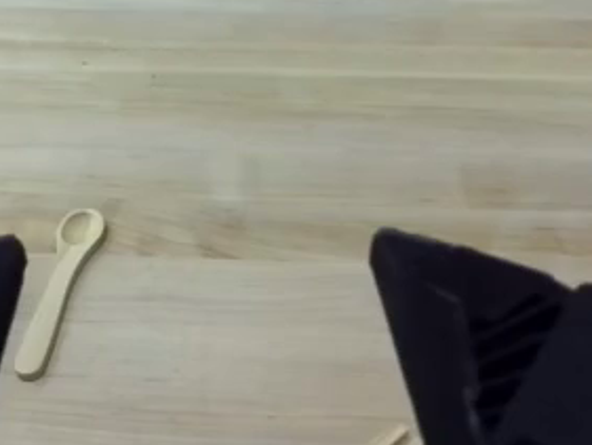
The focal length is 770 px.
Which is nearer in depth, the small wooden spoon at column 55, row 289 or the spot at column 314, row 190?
The small wooden spoon at column 55, row 289.
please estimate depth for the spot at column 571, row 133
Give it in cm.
~51 cm.
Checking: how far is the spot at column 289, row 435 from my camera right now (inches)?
~13 in.
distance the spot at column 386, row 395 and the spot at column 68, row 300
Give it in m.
~0.16 m.
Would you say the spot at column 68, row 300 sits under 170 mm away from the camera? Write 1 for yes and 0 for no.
0
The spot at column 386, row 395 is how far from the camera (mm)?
~348 mm.
